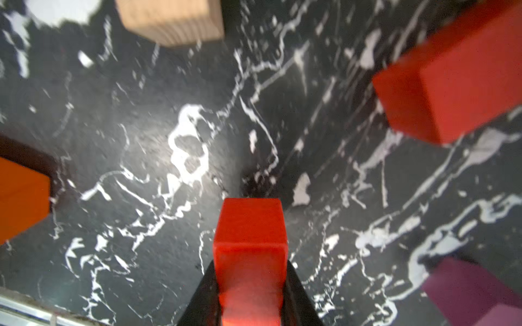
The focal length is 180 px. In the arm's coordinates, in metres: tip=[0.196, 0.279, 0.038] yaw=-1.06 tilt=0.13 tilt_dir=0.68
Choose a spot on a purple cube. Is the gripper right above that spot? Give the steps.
Purple cube: at (469, 291)
Going straight down, the gripper lands at: (264, 270)
Offset right in the picture ≈ 0.122 m
Offset up in the picture ≈ -0.021 m
Picture right, in the arm's axes = (cos(yaw), sin(yaw)) = (cos(-1.06), sin(-1.06)) = (0.489, -0.872)
Picture up, in the arm's axes = (-sin(yaw), cos(yaw)) = (0.872, 0.489)
Move = offset right * picture right + offset up * picture up = 0.122 * (0.489, -0.872) + (-0.021) * (0.872, 0.489) = (0.041, -0.117) m
New position = tip + move = (0.196, 0.279) + (0.041, -0.117) = (0.237, 0.162) m
Distance to move = sqrt(0.041^2 + (-0.117)^2) = 0.124 m
Lined up (within 0.02 m)? 0.124 >= 0.02, so no
